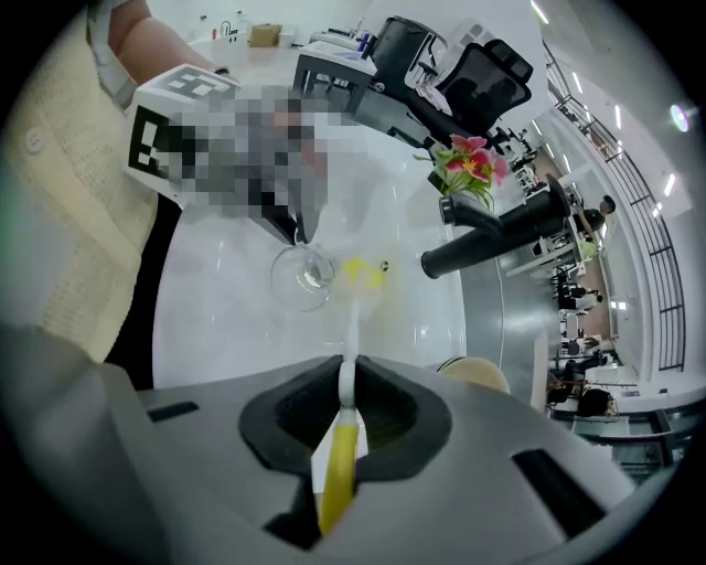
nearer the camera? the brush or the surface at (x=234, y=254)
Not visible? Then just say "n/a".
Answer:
The brush
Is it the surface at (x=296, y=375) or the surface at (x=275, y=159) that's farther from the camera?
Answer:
The surface at (x=275, y=159)
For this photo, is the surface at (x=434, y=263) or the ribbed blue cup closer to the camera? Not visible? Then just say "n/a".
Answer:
n/a
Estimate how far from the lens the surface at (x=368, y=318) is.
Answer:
207 millimetres
